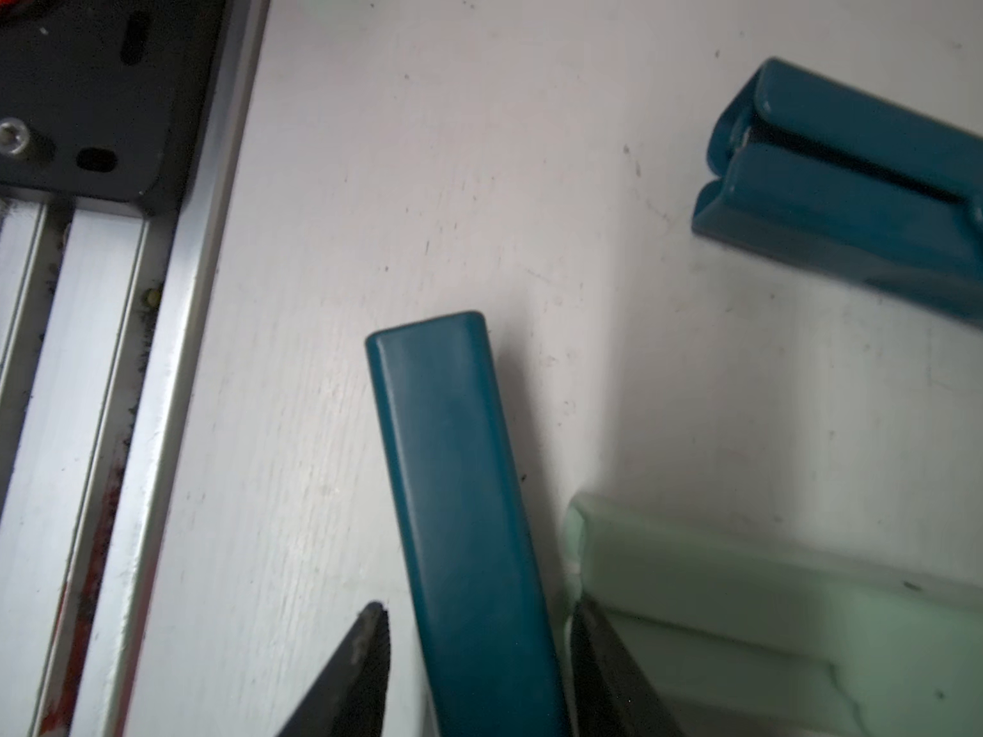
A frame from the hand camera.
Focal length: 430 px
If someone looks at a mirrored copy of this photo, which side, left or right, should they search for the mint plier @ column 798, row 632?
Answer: left
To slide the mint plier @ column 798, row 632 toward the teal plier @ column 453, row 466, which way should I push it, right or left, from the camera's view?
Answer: left
